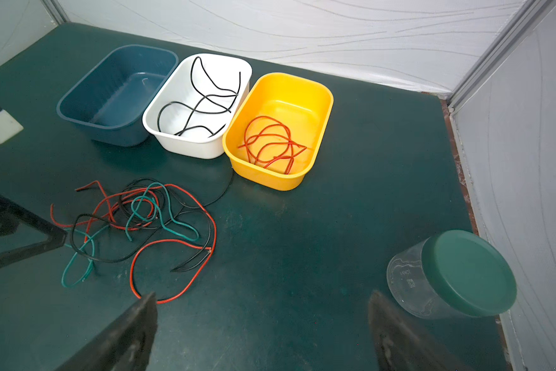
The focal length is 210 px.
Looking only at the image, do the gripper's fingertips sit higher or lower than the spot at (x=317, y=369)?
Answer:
In the image, the gripper's fingertips appear higher than the spot at (x=317, y=369).
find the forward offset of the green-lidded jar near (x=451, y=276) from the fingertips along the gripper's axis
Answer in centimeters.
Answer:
9.3 cm ahead.
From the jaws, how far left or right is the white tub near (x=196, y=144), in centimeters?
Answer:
11.1 cm left or so.
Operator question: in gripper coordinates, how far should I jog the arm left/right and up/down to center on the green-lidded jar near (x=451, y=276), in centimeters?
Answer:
You'd move 19.6 cm right and 9.2 cm down.
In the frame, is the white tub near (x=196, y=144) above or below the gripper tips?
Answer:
In the frame, the white tub near (x=196, y=144) is above the gripper tips.
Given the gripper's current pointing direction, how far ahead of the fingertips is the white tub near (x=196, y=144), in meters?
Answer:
It's 0.300 m.
